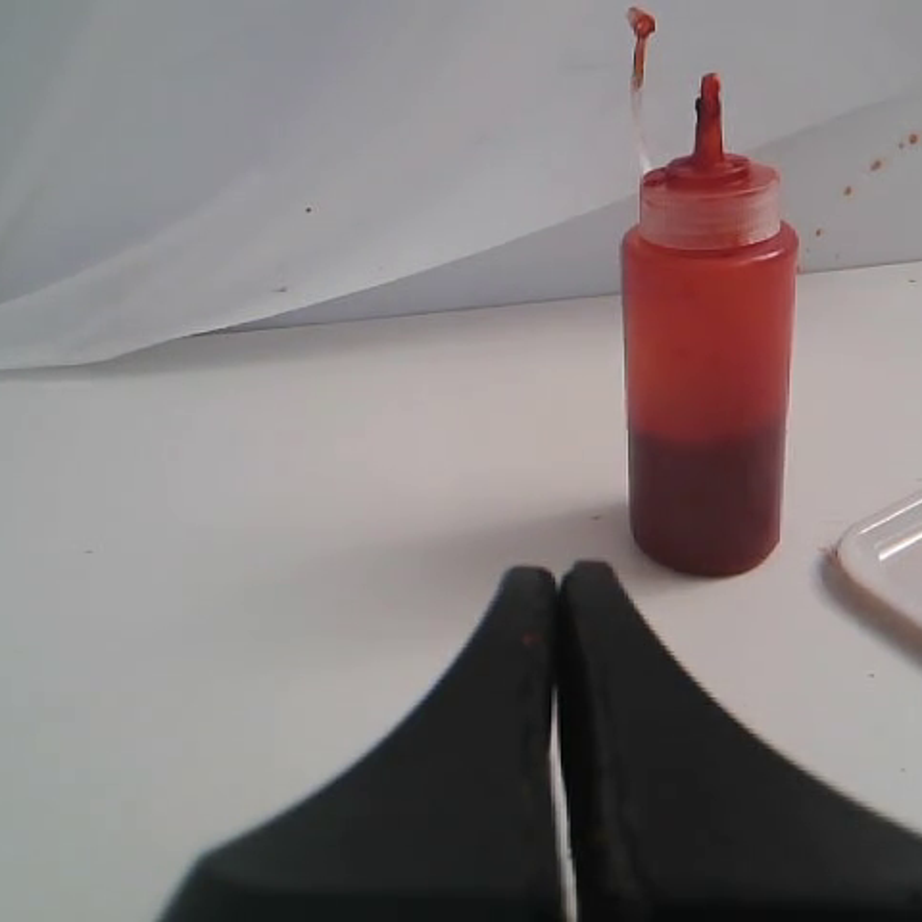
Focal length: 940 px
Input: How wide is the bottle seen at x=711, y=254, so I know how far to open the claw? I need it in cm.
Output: Approximately 6.4 centimeters.
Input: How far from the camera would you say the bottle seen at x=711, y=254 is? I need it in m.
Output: Approximately 0.342 meters.
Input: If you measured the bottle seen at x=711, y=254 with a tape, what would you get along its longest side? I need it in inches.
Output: Approximately 7.6 inches.
